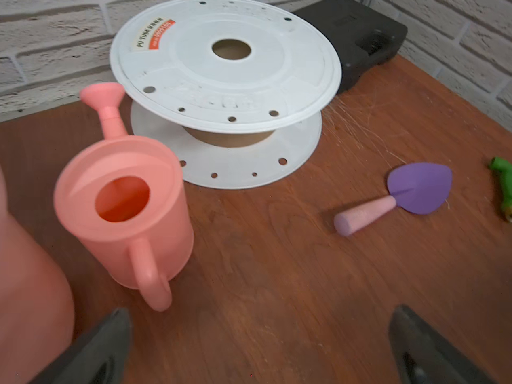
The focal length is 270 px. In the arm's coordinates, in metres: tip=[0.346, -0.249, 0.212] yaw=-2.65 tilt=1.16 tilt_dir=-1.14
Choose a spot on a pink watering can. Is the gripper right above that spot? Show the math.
Pink watering can: pixel (119, 196)
Spot straight below the gripper: (232, 368)
Error right in the image ≈ -0.105 m
Error up in the image ≈ 0.101 m
Image right, in the arm's axes = (cos(yaw), sin(yaw)) = (cos(-2.65), sin(-2.65)) = (-0.882, -0.472)
Image up, in the arm's axes = (-sin(yaw), cos(yaw)) = (0.472, -0.882)
Move = error right · image right + error up · image up = -0.105 · (-0.882, -0.472) + 0.101 · (0.472, -0.882) = (0.140, -0.040) m
Target = tip + move = (0.346, -0.249) + (0.140, -0.040) = (0.486, -0.289) m
Length of the move = √(0.140² + (-0.040)²) = 0.146 m
Lined up (within 0.02 m)? 0.146 ≥ 0.02, so no
